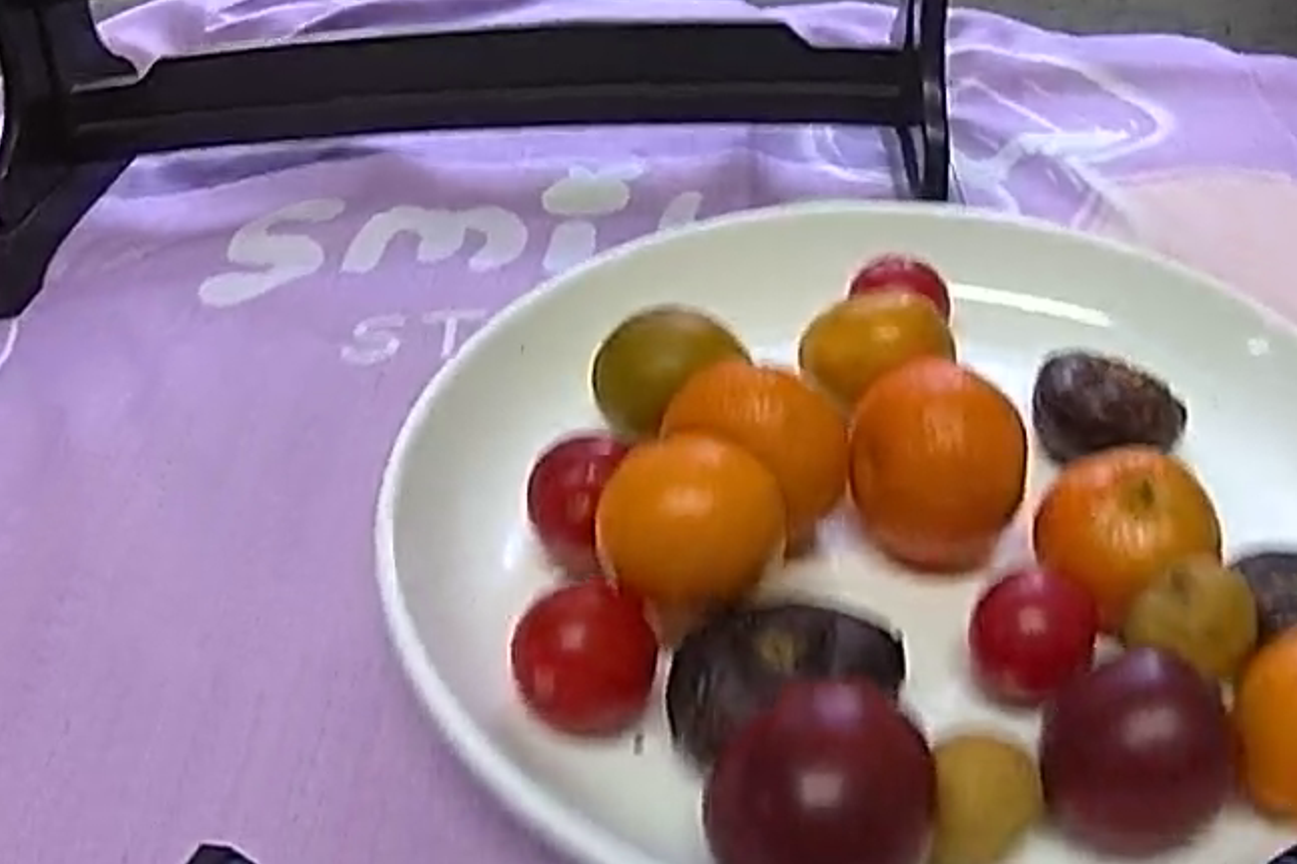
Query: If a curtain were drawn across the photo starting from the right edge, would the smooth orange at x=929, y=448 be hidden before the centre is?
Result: Yes
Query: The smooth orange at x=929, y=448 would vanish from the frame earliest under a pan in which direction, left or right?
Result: Left
